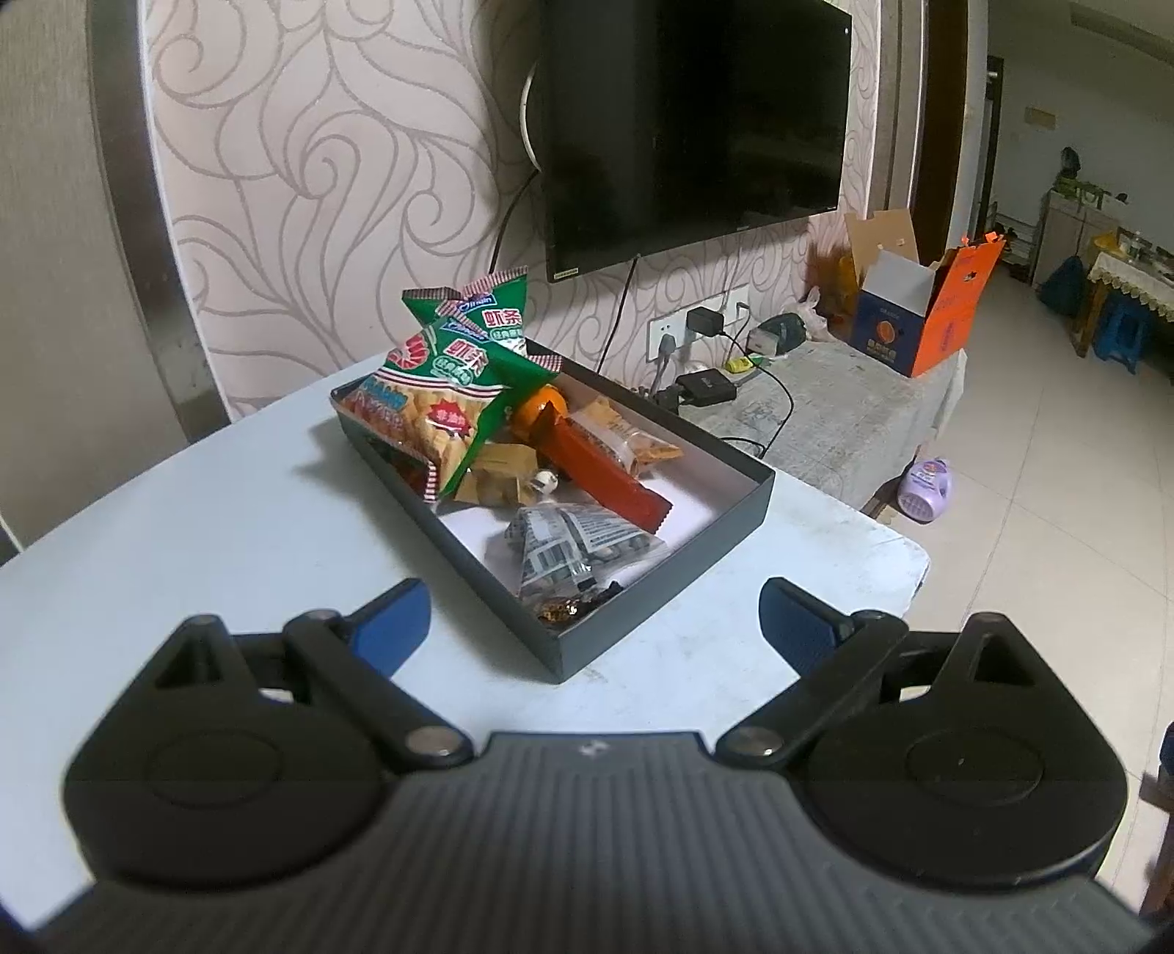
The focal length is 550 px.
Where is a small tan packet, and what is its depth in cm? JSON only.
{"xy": [499, 478], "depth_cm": 33.7}
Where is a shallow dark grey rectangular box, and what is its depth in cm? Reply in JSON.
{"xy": [569, 650], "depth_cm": 23.9}
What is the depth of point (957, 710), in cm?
5.6
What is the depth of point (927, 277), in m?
1.08
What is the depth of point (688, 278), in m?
1.03
